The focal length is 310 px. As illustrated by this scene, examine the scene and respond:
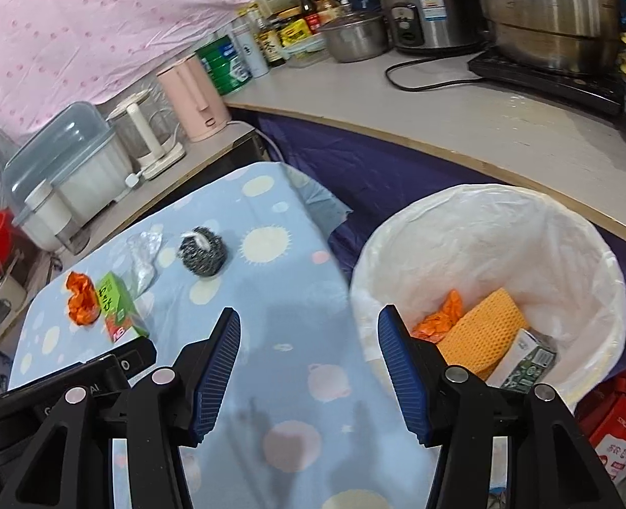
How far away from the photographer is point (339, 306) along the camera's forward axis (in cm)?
30.1

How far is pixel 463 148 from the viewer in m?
0.33

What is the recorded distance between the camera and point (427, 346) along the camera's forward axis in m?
0.09

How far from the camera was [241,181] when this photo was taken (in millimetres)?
505

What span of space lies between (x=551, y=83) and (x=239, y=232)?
50.7cm

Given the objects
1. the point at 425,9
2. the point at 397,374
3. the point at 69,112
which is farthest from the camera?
the point at 69,112

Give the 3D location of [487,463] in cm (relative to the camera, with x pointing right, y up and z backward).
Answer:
(3.7, -4.4, -4.8)

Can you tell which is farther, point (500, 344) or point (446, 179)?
point (446, 179)

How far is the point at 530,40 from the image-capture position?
0.30 m

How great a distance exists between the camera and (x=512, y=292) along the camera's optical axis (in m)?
0.35

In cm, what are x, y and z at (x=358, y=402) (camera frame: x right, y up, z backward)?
(3.7, -12.0, -23.4)

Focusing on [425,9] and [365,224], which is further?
[365,224]

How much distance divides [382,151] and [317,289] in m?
0.36

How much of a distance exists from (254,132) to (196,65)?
10.24 inches

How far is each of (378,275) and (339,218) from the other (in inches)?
13.32

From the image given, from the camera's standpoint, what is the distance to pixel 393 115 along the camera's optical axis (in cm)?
43.5

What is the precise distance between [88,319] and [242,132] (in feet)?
1.90

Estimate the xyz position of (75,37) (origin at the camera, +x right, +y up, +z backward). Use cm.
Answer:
(-71.2, 63.5, -56.0)

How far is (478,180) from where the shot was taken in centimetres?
33.3

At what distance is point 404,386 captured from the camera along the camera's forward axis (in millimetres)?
85

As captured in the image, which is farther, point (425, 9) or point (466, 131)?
point (425, 9)

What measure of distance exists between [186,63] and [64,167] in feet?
1.38

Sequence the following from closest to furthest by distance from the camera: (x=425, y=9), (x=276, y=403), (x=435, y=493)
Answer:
(x=435, y=493)
(x=276, y=403)
(x=425, y=9)
